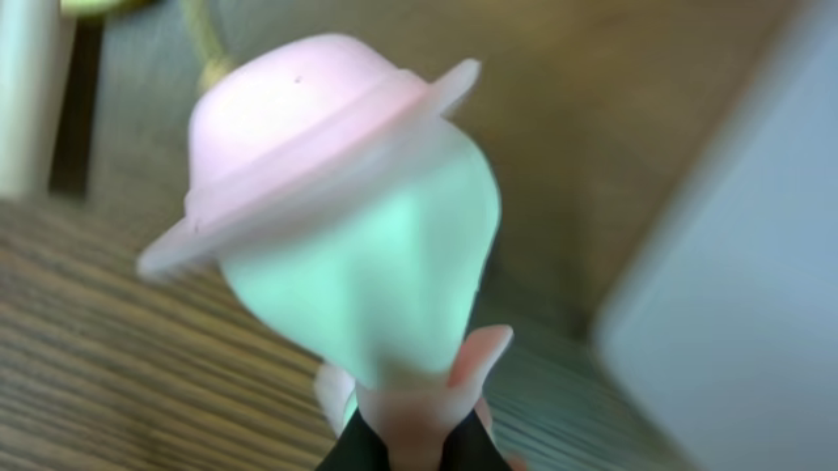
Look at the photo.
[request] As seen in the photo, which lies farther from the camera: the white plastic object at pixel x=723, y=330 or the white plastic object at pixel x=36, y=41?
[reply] The white plastic object at pixel x=723, y=330.
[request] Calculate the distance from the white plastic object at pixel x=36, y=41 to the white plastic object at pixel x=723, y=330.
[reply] 26.0 centimetres.
